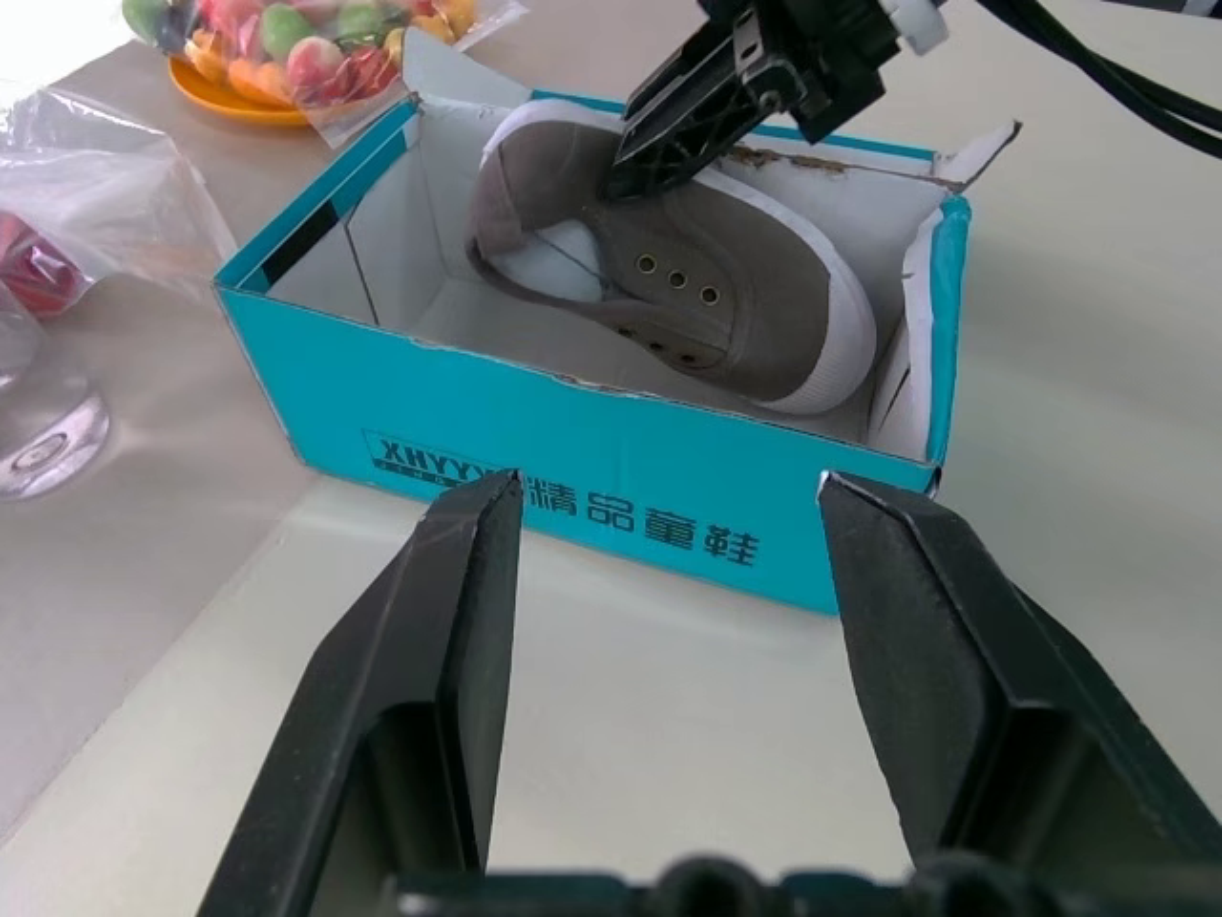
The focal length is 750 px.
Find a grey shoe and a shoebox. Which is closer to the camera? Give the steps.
Grey shoe: pixel (707, 272), depth ≈ 26.3 cm
Shoebox: pixel (413, 381), depth ≈ 22.1 cm
Compare the depths: 22.1 < 26.3
Closer to the camera: shoebox
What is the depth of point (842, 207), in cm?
26.7
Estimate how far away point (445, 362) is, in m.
0.209
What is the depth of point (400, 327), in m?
0.317
